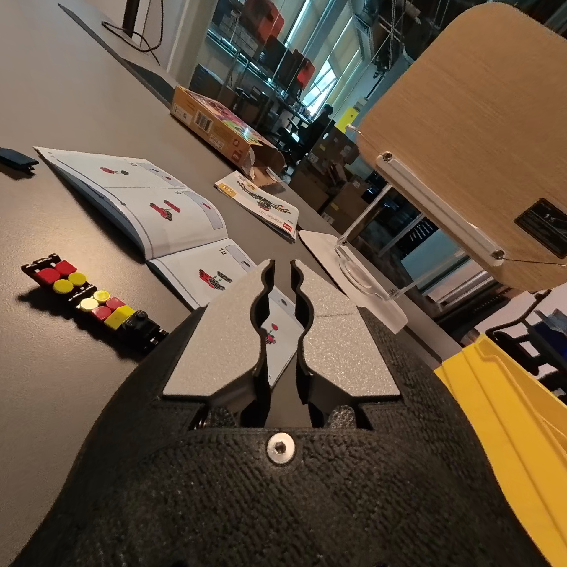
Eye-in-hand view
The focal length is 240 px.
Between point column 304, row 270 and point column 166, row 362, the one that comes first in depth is point column 166, row 362.
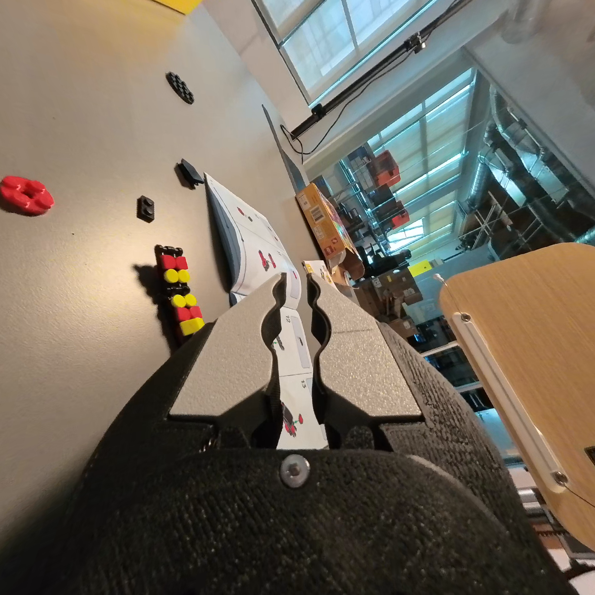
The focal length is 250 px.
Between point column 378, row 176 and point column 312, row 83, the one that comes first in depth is point column 312, row 83.
